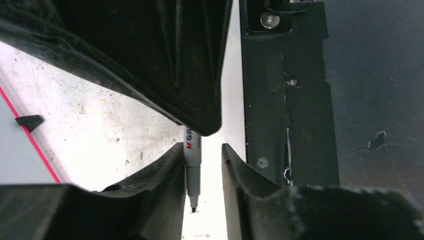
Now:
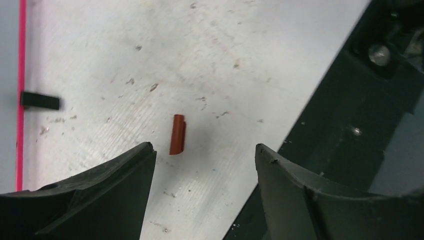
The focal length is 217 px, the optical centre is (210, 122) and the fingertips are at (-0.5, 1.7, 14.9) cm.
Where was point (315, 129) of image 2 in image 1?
[261, 103]
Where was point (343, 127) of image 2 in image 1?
[281, 86]
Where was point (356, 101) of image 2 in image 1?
[278, 61]
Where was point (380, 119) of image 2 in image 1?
[305, 59]
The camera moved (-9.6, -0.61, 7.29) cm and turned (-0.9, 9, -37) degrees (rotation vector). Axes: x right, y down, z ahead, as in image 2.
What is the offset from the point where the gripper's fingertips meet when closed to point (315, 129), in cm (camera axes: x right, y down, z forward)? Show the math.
Same point in image 1: (261, 103)
Lens distortion: small
Corrected for the turn = (261, 103) rotated by (0.9, -9, 37) degrees = (230, 124)
Parallax in x = 230 − 315 = -85 px
Pixels from centre = 230 − 210 = 20 px
Depth = (focal length × move right − pixels from centre × move ahead) / parallax = (217 × (-9.6) − 20 × 7.29) / (-85) = (-2083.2 − 145.8) / (-85) = -2229 / (-85) = 26.2 cm
Right of the camera = (x − centre x) × depth / focal length = (315 − 210) × 26.2 / 217 = 12.7 cm
Down from the camera = (y − centre y) × depth / focal length = (129 − 122) × 26.2 / 217 = 0.8 cm
From the fingertips = (right, down, depth) − fingertips = (12.7, 0.8, 26.2) − (-0.5, 1.7, 14.9) = (13.2, -0.9, 11.3) cm
Would the fingertips close on that exact spot? no
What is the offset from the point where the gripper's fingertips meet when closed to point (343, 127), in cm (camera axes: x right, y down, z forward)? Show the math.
Same point in image 1: (281, 86)
Lens distortion: small
Corrected for the turn = (281, 86) rotated by (0.9, -9, 37) degrees = (255, 122)
Parallax in x = 255 − 343 = -88 px
Pixels from centre = 255 − 210 = 45 px
Depth = (focal length × move right − pixels from centre × move ahead) / parallax = (217 × (-9.6) − 45 × 7.29) / (-88) = (-2083.2 − 328.05) / (-88) = -2411.25 / (-88) = 27.4 cm
Right of the camera ≈ 17.0 cm
Down from the camera ≈ 0.6 cm
From the fingertips = (right, down, depth) − fingertips = (17.0, 0.6, 27.4) − (-0.5, 1.7, 14.9) = (17.5, -1.1, 12.5) cm
Would the fingertips close on that exact spot? no
